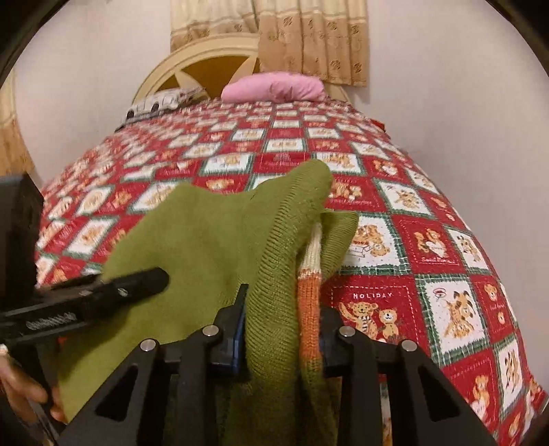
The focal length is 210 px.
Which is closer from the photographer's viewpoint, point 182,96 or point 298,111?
point 298,111

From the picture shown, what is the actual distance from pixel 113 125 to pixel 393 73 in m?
2.490

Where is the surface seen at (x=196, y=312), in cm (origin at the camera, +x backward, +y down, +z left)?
(-12.9, 5.1, 5.4)

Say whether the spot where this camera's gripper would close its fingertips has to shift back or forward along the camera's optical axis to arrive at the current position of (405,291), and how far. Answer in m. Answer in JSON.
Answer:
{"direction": "forward", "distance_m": 0.028}

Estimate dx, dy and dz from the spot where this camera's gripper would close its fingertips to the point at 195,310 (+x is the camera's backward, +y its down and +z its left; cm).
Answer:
(-0.1, 1.3, 5.6)

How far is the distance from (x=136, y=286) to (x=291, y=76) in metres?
1.208

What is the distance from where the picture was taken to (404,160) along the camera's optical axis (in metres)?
0.415

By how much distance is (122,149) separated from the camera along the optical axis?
1.874 feet

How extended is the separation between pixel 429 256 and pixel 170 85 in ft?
6.164

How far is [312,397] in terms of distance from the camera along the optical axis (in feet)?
0.223

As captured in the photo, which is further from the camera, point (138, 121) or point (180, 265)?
point (138, 121)

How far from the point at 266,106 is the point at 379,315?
0.944 m

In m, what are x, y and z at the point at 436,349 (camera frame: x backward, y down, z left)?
(-0.114, 0.089, -0.127)

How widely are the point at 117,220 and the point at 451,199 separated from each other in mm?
1599

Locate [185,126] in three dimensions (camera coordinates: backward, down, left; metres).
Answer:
(-0.639, -0.402, 0.328)

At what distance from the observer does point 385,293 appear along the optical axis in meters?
0.157

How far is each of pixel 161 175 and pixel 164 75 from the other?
1563mm

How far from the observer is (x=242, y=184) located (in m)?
0.299

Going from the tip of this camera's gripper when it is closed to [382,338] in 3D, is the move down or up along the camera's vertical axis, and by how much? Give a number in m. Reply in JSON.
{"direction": "down", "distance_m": 0.038}

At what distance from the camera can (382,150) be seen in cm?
42.5

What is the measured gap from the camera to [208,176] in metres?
0.323

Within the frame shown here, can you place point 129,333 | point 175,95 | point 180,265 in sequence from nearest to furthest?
point 129,333, point 180,265, point 175,95

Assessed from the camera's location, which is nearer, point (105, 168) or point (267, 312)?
point (267, 312)

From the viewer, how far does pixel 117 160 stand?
0.482m

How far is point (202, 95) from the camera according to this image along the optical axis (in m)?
1.258

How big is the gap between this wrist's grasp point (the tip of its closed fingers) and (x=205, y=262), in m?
0.063

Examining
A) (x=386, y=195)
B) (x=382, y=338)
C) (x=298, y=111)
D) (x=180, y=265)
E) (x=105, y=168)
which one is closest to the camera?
(x=382, y=338)
